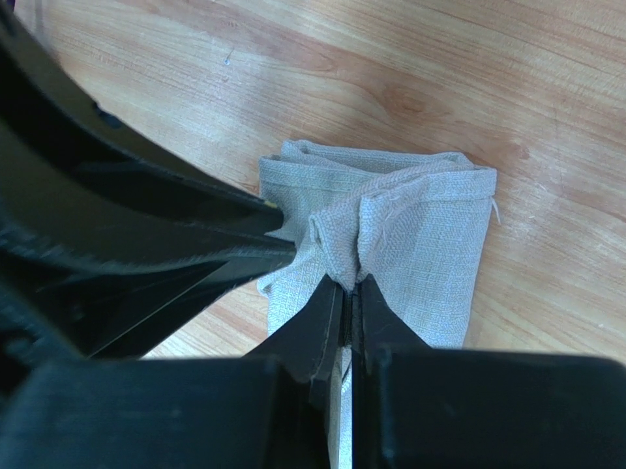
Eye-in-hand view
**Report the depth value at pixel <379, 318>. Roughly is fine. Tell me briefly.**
Looks like 99 millimetres.

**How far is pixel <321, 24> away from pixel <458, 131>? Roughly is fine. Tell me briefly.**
approx 72 millimetres

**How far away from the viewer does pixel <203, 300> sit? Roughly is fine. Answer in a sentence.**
The depth is 160 millimetres.

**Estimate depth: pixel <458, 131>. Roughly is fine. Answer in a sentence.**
It's 164 millimetres away.

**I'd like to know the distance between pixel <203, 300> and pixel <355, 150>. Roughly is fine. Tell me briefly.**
87 millimetres or so.

